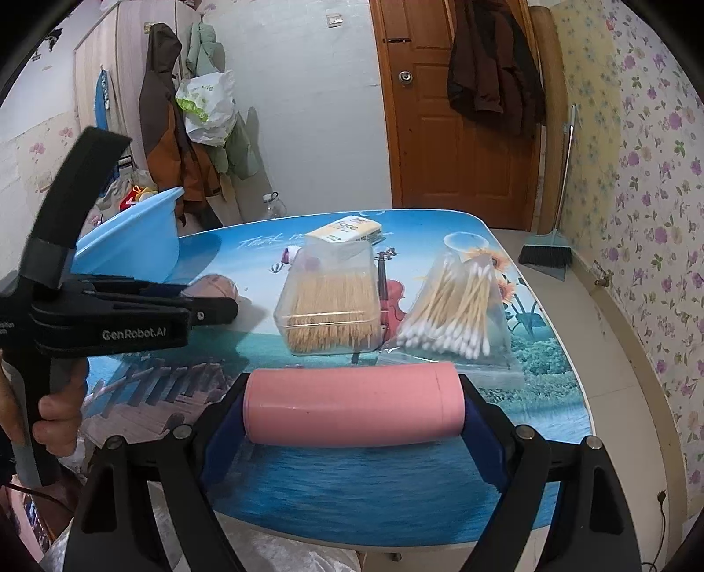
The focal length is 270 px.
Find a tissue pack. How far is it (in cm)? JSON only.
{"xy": [342, 231], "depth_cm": 25.2}
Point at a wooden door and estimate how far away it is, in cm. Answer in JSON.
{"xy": [457, 133], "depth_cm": 114.9}
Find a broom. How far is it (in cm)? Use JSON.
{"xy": [545, 254], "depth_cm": 106.2}
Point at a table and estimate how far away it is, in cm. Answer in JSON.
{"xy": [396, 484], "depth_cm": 9.4}
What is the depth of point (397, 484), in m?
0.094
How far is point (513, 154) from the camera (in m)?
1.145
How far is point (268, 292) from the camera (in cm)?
22.2
